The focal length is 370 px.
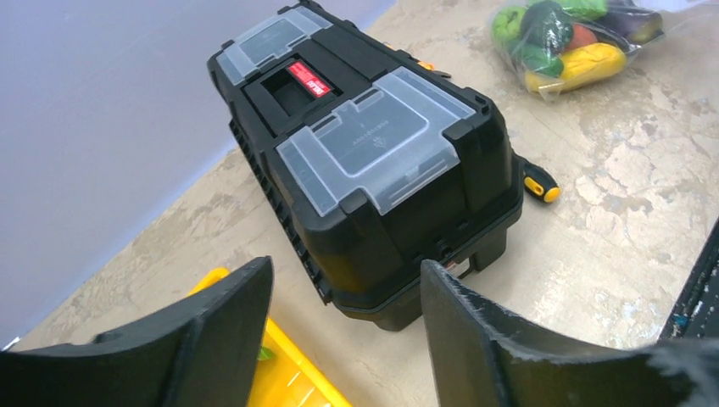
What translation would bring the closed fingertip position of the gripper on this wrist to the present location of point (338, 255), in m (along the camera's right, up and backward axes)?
(-0.011, -0.012, -0.118)

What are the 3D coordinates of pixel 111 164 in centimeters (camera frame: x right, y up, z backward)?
(-42.6, 6.9, -61.0)

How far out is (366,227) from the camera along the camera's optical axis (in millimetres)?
260

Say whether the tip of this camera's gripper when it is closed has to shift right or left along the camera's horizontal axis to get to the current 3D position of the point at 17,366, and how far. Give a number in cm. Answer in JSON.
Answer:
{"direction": "left", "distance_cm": 3.2}

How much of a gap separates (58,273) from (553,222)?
774 millimetres

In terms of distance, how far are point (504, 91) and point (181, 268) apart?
22.88 inches

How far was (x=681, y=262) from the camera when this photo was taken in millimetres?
357

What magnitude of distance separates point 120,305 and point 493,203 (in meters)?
0.576

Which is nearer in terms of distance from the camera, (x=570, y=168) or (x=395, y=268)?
(x=395, y=268)

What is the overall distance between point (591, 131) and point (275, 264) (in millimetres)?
465

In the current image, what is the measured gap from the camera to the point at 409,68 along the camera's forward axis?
0.336 meters

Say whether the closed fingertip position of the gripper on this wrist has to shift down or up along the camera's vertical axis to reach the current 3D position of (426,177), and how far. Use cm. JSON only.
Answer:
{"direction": "up", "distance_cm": 4.4}

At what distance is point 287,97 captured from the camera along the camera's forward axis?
1.309 ft

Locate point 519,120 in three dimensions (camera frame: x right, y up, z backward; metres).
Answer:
(0.226, 0.123, -0.531)

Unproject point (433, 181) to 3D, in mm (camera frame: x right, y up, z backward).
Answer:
(51, 18, -267)

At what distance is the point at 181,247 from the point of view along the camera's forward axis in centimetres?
60.1

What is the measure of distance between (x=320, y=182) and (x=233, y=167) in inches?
18.15

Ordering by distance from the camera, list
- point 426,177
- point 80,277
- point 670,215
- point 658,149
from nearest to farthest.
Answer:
point 426,177, point 670,215, point 658,149, point 80,277

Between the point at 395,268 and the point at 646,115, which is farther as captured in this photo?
the point at 646,115

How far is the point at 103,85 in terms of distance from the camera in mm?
560

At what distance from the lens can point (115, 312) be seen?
0.562 metres

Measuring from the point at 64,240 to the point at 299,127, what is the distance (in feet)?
1.762

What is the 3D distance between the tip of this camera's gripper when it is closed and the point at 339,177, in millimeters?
136

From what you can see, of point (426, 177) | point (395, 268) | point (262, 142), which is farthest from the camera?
point (262, 142)

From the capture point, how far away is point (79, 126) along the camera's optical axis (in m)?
0.559

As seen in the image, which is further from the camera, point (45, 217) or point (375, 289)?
point (45, 217)

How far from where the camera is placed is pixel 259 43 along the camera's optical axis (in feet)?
1.541
